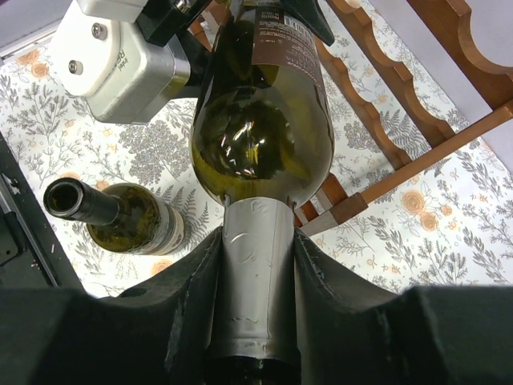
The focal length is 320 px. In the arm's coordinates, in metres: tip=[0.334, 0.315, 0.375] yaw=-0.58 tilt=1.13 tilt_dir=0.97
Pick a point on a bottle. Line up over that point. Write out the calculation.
Bottle: pixel (129, 220)
Spot straight below the gripper: (255, 236)
Error right in the image ≈ -0.116 m
Error up in the image ≈ 0.035 m
Image right, in the arm's axes = (cos(yaw), sin(yaw)) = (cos(-0.58), sin(-0.58)) = (0.836, -0.548)
Image up, in the arm's axes = (-sin(yaw), cos(yaw)) = (0.548, 0.836)
Move = error right × image right + error up × image up = -0.116 × (0.836, -0.548) + 0.035 × (0.548, 0.836) = (-0.078, 0.093) m
Goal = tip + move = (0.334, 0.315) + (-0.078, 0.093) = (0.256, 0.408) m
Length of the move = √((-0.078)² + 0.093²) = 0.121 m
Lined up before moving (within 0.02 m)? 0.121 ≥ 0.02, so no
